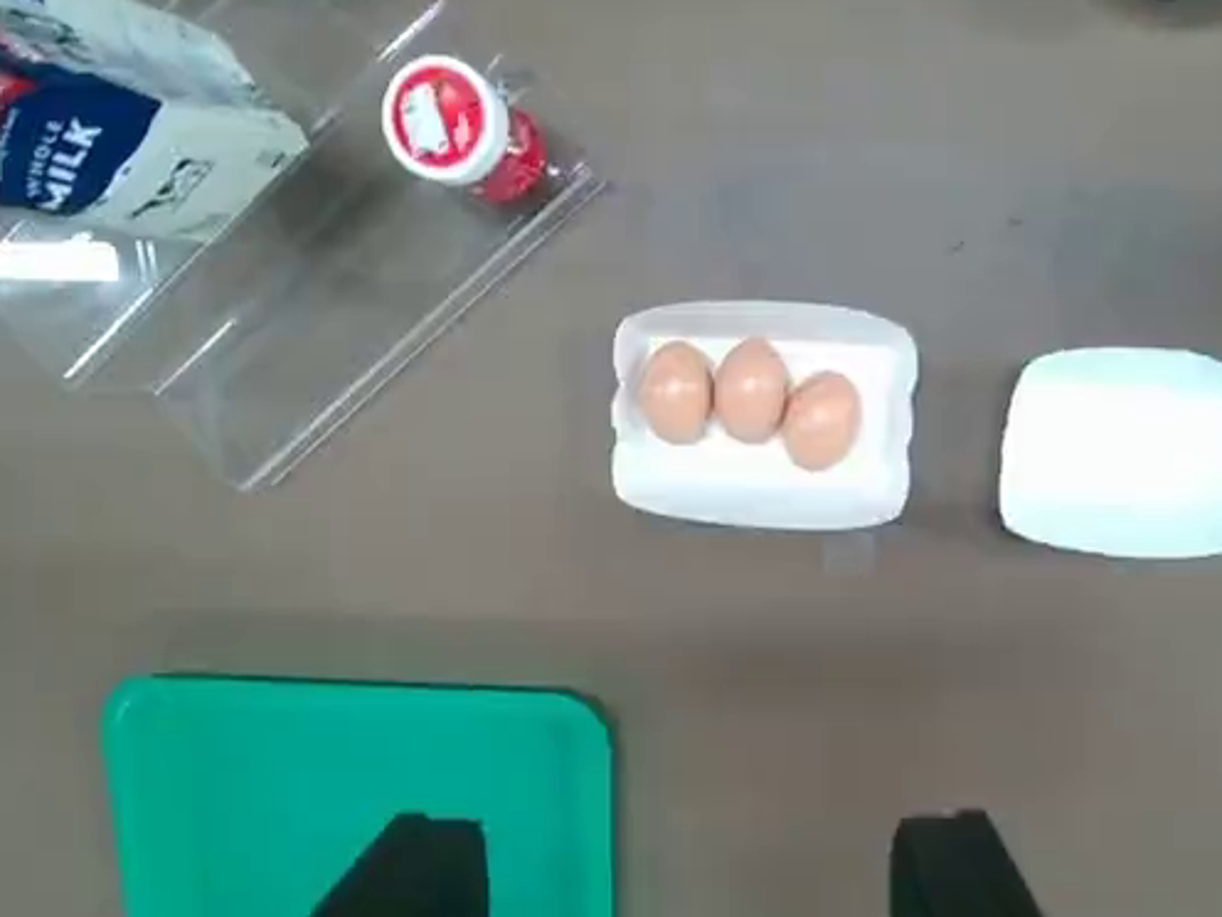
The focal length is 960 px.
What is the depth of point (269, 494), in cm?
59.7
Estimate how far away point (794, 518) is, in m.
0.556
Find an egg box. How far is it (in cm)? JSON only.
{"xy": [764, 417], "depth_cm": 54.1}
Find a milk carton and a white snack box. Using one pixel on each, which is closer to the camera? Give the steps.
Milk carton: at (99, 129), depth ≈ 35.3 cm
White snack box: at (1137, 452), depth ≈ 53.9 cm
Comparison: 35.3 < 53.9
Closer to the camera: milk carton
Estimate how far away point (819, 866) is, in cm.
62.9
